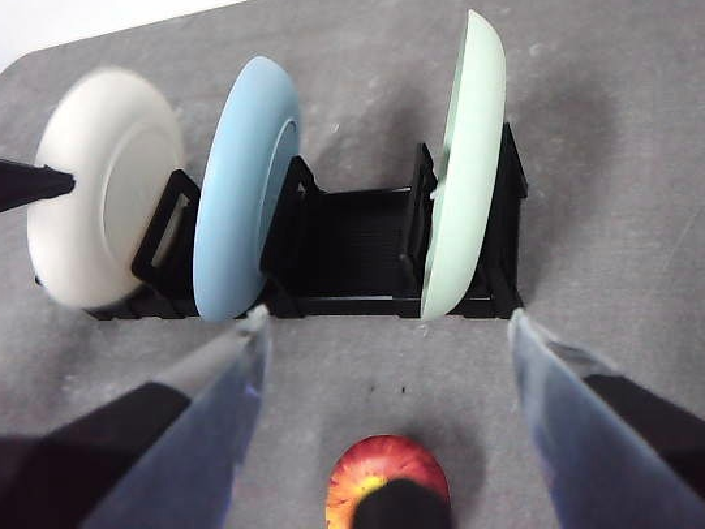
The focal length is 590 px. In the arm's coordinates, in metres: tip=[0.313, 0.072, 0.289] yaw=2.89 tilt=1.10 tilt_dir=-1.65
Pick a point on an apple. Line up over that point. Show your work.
Apple: at (385, 474)
Where the gripper would land: below the picture
Error right in the picture ≈ -0.071 m
Error up in the picture ≈ 0.033 m
Picture right, in the arm's axes = (cos(yaw), sin(yaw)) = (cos(2.89), sin(2.89)) = (-0.969, 0.249)
Picture up, in the arm's axes = (-sin(yaw), cos(yaw)) = (-0.249, -0.969)
Move = error right × picture right + error up × picture up = -0.071 × (-0.969, 0.249) + 0.033 × (-0.249, -0.969) = (0.061, -0.050) m
New position = tip + move = (0.313, 0.072) + (0.061, -0.050) = (0.374, 0.022) m
Length of the move = √(0.061² + (-0.050)²) = 0.079 m
Already lined up (within 0.02 m)? 0.079 ≥ 0.02, so no
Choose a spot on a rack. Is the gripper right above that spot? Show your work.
Rack: at (349, 248)
Where the gripper would land: below the picture
Error right in the picture ≈ -0.120 m
Error up in the picture ≈ 0.234 m
Picture right, in the arm's axes = (cos(yaw), sin(yaw)) = (cos(2.89), sin(2.89)) = (-0.969, 0.249)
Picture up, in the arm's axes = (-sin(yaw), cos(yaw)) = (-0.249, -0.969)
Move = error right × picture right + error up × picture up = -0.120 × (-0.969, 0.249) + 0.234 × (-0.249, -0.969) = (0.058, -0.257) m
New position = tip + move = (0.313, 0.072) + (0.058, -0.257) = (0.371, -0.185) m
Length of the move = √(0.058² + (-0.257)²) = 0.263 m
Lined up (within 0.02 m)? 0.263 ≥ 0.02, so no
